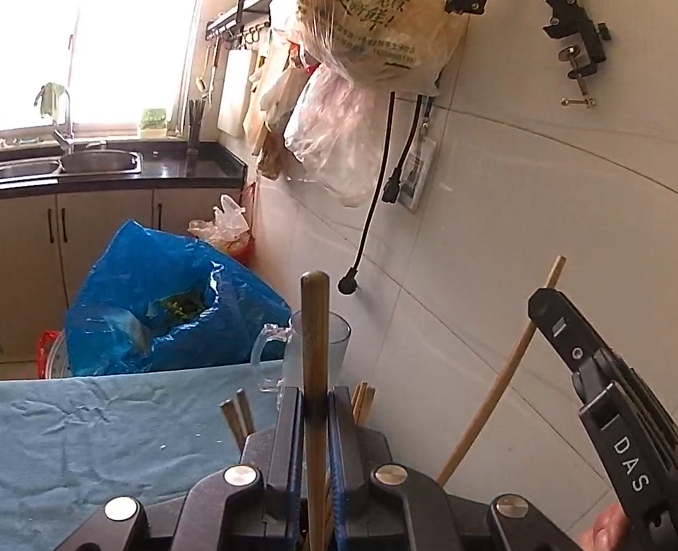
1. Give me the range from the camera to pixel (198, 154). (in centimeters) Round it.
168 cm
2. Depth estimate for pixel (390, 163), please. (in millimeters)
635 mm
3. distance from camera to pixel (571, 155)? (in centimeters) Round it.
36 cm
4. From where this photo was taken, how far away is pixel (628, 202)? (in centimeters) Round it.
31 cm
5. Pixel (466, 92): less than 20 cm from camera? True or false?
false
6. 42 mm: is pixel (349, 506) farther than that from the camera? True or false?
true
